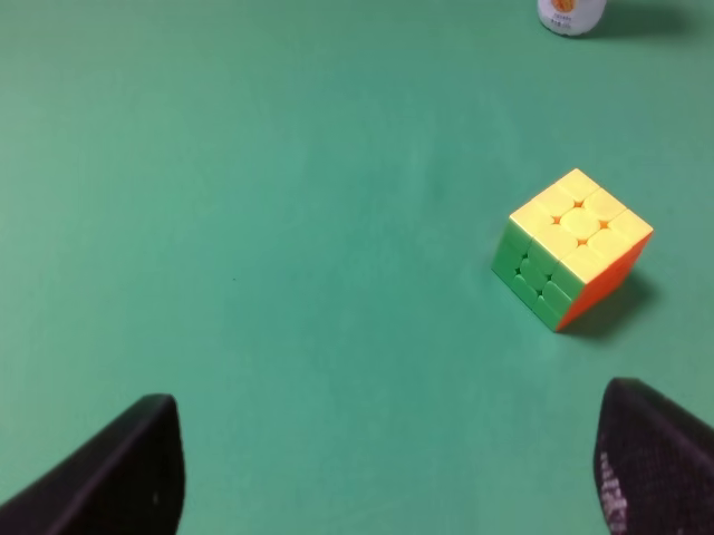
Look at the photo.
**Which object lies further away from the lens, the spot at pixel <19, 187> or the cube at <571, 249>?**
The spot at pixel <19, 187>.

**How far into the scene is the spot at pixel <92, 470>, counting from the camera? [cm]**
8.4 centimeters.

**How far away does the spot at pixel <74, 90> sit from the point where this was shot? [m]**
0.456 meters.

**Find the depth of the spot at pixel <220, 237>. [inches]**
15.5 inches.

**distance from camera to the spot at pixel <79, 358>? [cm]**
34.7 centimeters.

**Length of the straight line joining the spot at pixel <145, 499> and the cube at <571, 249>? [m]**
0.268 meters.

